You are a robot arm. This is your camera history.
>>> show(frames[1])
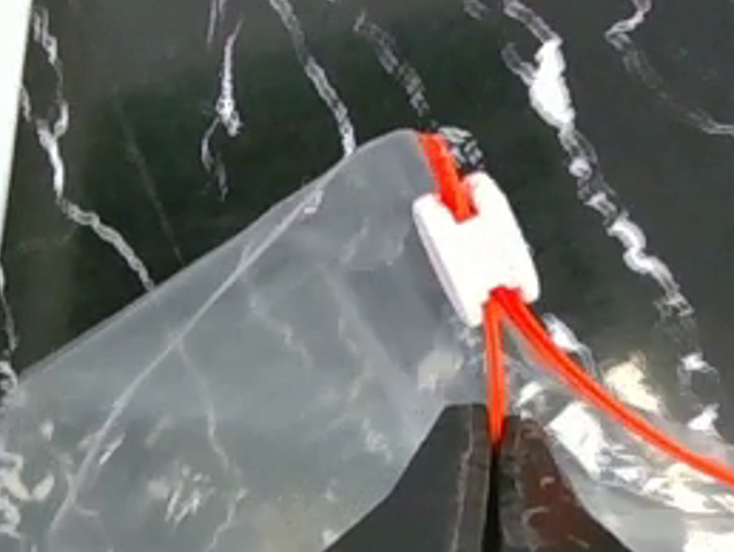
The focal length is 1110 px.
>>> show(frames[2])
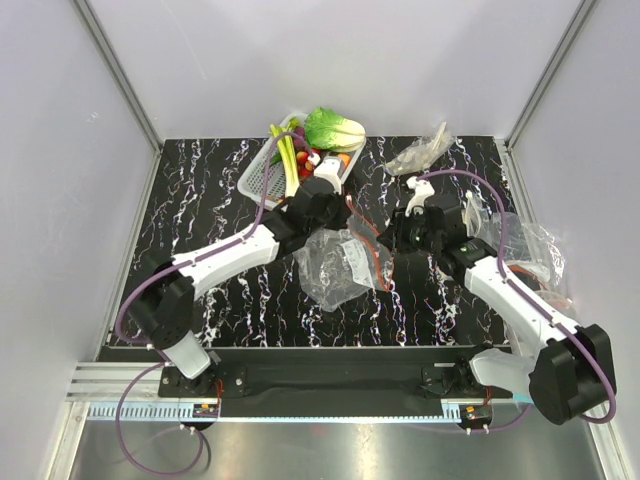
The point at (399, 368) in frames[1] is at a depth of 32 cm.
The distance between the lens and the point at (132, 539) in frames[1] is 30 cm.
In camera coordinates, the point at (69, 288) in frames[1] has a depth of 31 cm.
